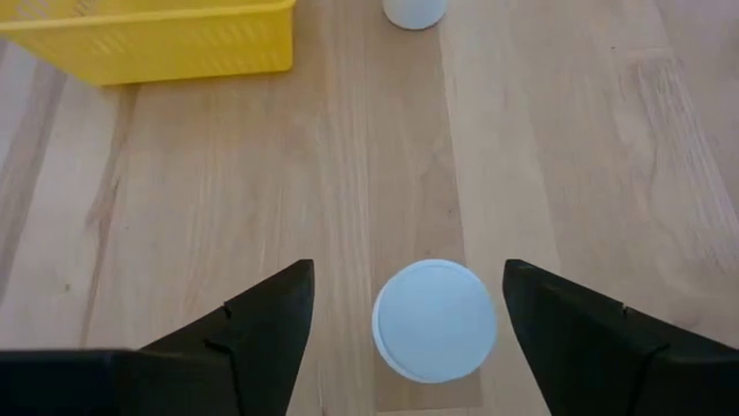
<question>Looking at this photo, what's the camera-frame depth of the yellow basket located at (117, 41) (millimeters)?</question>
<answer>189 mm.</answer>
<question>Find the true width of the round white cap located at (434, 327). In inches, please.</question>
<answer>1.4 in.</answer>
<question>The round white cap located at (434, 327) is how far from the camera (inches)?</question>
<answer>4.4 in.</answer>
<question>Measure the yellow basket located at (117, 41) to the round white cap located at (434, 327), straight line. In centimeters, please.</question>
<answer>20.7 cm.</answer>
